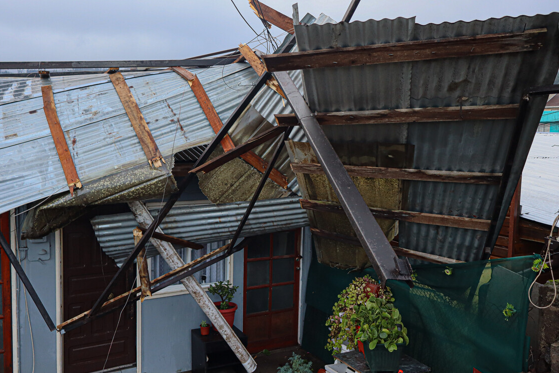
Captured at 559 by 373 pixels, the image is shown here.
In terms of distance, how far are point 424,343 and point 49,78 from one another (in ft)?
18.2

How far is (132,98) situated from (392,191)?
3.23 meters

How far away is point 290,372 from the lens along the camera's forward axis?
582 centimetres

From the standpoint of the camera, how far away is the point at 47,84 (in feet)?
17.5

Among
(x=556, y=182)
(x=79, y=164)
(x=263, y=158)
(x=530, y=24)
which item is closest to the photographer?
(x=530, y=24)

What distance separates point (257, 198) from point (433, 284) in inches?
84.4

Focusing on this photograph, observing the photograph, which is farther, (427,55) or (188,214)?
(188,214)

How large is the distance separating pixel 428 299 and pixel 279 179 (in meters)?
2.23

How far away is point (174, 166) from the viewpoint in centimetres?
542

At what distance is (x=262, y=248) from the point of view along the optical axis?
697 cm

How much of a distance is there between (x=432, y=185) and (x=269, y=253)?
3979 millimetres

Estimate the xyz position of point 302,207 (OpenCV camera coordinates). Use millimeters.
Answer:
(241, 213, 4529)

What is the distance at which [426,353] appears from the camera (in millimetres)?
4782

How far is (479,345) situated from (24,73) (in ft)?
21.3

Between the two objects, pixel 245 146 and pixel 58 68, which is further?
pixel 58 68

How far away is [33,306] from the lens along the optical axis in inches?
212

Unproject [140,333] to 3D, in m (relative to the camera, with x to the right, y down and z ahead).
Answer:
(-1.94, 2.04, 6.06)

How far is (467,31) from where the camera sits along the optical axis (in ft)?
7.95

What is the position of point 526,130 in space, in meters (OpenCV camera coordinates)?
(1.55, -0.35, 2.75)

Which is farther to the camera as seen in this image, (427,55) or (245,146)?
(245,146)

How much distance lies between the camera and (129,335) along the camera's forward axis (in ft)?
19.9

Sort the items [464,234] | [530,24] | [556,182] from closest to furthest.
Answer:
[530,24] → [464,234] → [556,182]

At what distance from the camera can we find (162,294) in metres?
6.12
